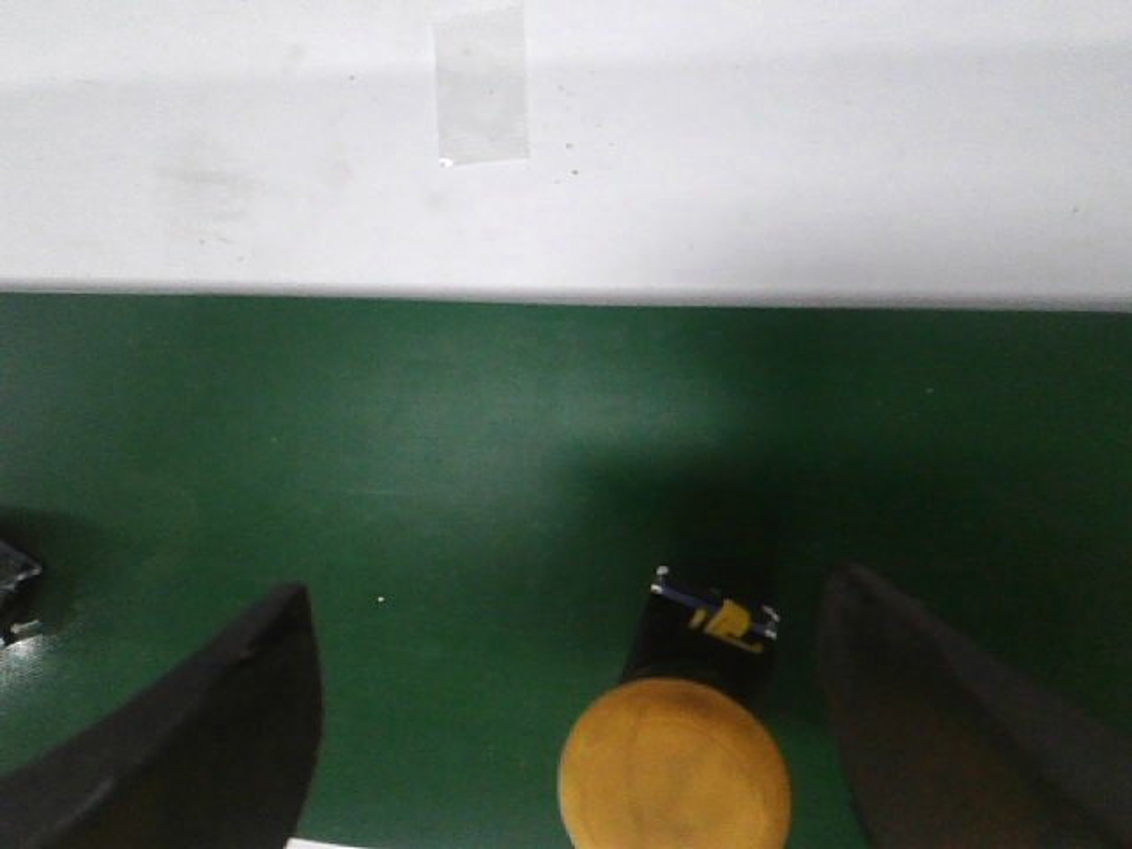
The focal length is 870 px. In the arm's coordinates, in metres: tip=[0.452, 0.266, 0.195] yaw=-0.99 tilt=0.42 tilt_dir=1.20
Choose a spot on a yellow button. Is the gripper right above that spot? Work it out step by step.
Yellow button: at (669, 768)
Where the gripper would land: (683, 523)
Gap right in the image ≈ 0.007 m
Gap up in the image ≈ -0.030 m
Image right, in the arm's axes = (cos(yaw), sin(yaw)) = (cos(-0.99), sin(-0.99)) = (0.549, -0.836)
Image up, in the arm's axes = (-sin(yaw), cos(yaw)) = (0.836, 0.549)
Move = gap right × image right + gap up × image up = 0.007 × (0.549, -0.836) + (-0.030) × (0.836, 0.549) = (-0.021, -0.022) m
Target = tip + move = (0.452, 0.266) + (-0.021, -0.022) = (0.431, 0.244) m
Distance to move = √((-0.021)² + (-0.022)²) = 0.030 m
Lined up (within 0.02 m)? 0.030 ≥ 0.02, so no
